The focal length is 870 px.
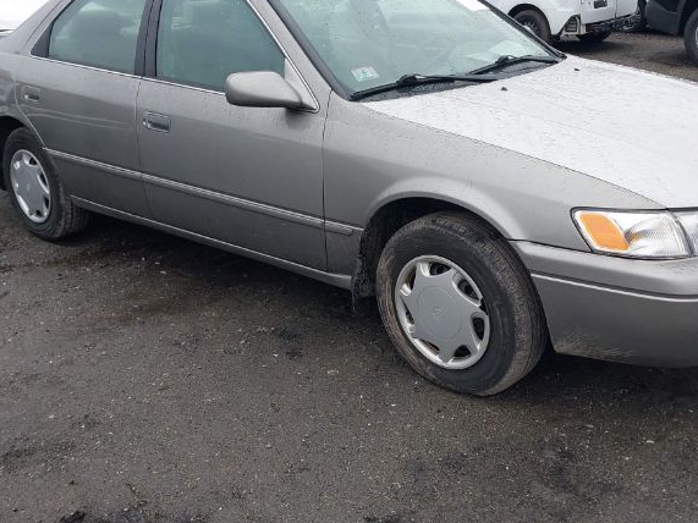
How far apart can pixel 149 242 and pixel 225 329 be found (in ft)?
4.39

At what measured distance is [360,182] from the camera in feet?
11.1

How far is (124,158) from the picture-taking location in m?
4.32

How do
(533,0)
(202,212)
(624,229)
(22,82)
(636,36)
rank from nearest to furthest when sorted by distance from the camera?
(624,229)
(202,212)
(22,82)
(533,0)
(636,36)

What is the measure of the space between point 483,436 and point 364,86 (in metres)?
1.46

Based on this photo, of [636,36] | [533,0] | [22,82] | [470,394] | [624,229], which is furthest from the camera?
[636,36]

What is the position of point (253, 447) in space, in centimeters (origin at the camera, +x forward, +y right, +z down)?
(313, -33, 65)

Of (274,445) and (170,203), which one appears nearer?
(274,445)

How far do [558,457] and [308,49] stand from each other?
6.17 feet

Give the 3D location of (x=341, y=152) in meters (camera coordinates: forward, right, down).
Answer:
(3.40, -0.03, -0.43)

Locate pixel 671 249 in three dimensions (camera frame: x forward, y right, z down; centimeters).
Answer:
(275, 103, -4)

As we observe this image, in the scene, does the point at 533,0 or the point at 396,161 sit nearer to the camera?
the point at 396,161

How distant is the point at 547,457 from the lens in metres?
2.97

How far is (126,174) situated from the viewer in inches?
171

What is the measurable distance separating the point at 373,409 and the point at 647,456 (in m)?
0.99

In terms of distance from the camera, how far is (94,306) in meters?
4.36

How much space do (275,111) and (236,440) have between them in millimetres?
1338

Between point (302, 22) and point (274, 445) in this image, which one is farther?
point (302, 22)

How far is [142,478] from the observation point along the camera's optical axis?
299 cm

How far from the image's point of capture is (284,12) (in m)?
3.70

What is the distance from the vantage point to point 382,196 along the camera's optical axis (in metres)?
3.32

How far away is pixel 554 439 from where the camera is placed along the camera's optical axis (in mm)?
3068

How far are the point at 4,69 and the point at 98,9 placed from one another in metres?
0.82
